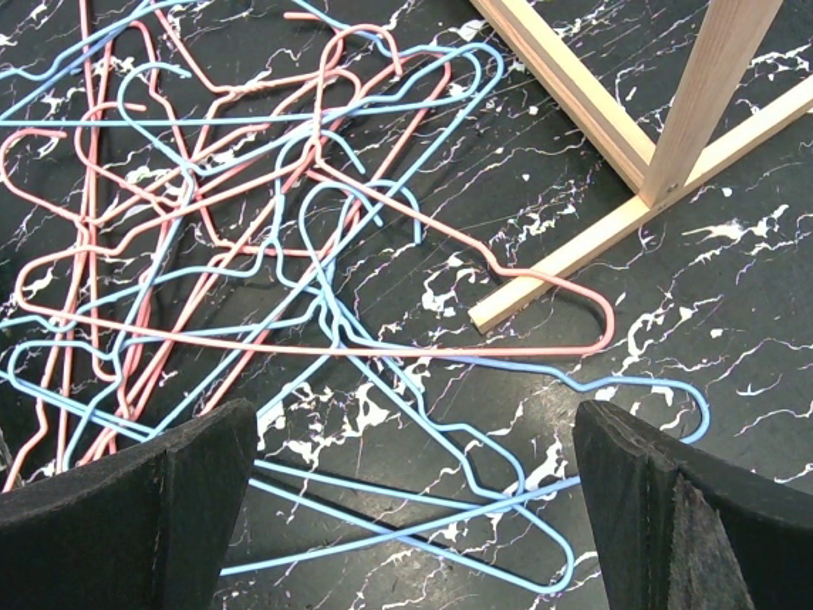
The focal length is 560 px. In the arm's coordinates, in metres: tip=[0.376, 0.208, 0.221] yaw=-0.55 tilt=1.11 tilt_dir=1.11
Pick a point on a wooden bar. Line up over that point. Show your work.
Wooden bar: at (734, 29)
Spot straight below the gripper: (485, 444)
Offset right in the picture ≈ 0.106 m
Offset up in the picture ≈ 0.133 m
Picture right, in the arm's axes = (cos(yaw), sin(yaw)) = (cos(-0.55), sin(-0.55)) = (0.853, -0.523)
Picture up, in the arm's axes = (-sin(yaw), cos(yaw)) = (0.523, 0.853)
Move = offset right × picture right + offset up × picture up = 0.106 × (0.853, -0.523) + 0.133 × (0.523, 0.853) = (0.160, 0.058) m
Goal = tip + move = (0.376, 0.208) + (0.160, 0.058) = (0.536, 0.266) m
Distance to move = √(0.160² + 0.058²) = 0.170 m
Lined up before moving (within 0.02 m)? 0.170 ≥ 0.02, so no
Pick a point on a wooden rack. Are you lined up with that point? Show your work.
Wooden rack: at (667, 169)
Spot straight below the gripper: (485, 444)
Offset right in the picture ≈ 0.105 m
Offset up in the picture ≈ 0.136 m
Picture right, in the arm's axes = (cos(yaw), sin(yaw)) = (cos(-0.55), sin(-0.55)) = (0.853, -0.523)
Picture up, in the arm's axes = (-sin(yaw), cos(yaw)) = (0.523, 0.853)
Move = offset right × picture right + offset up × picture up = 0.105 × (0.853, -0.523) + 0.136 × (0.523, 0.853) = (0.161, 0.061) m
Goal = tip + move = (0.376, 0.208) + (0.161, 0.061) = (0.537, 0.269) m
Distance to move = √(0.161² + 0.061²) = 0.172 m
Lined up (within 0.02 m)? 0.172 ≥ 0.02, so no
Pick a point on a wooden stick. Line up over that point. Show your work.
Wooden stick: at (560, 71)
Spot straight below the gripper: (485, 444)
Offset right in the picture ≈ 0.056 m
Offset up in the picture ≈ 0.221 m
Picture right, in the arm's axes = (cos(yaw), sin(yaw)) = (cos(-0.55), sin(-0.55)) = (0.853, -0.523)
Picture up, in the arm's axes = (-sin(yaw), cos(yaw)) = (0.523, 0.853)
Move = offset right × picture right + offset up × picture up = 0.056 × (0.853, -0.523) + 0.221 × (0.523, 0.853) = (0.163, 0.159) m
Goal = tip + move = (0.376, 0.208) + (0.163, 0.159) = (0.539, 0.367) m
Distance to move = √(0.163² + 0.159²) = 0.228 m
Lined up before moving (within 0.02 m)? 0.228 ≥ 0.02, so no
